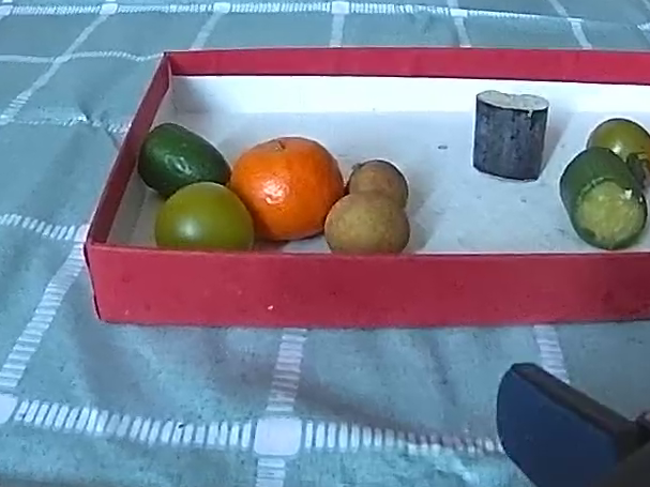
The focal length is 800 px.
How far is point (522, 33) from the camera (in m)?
0.544
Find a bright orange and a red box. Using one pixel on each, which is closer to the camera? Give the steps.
Bright orange: pixel (289, 180), depth ~ 30.1 cm
Red box: pixel (366, 103), depth ~ 42.3 cm
Comparison: 30.1 < 42.3
Answer: bright orange
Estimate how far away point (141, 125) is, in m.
0.362
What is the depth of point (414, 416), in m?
0.233
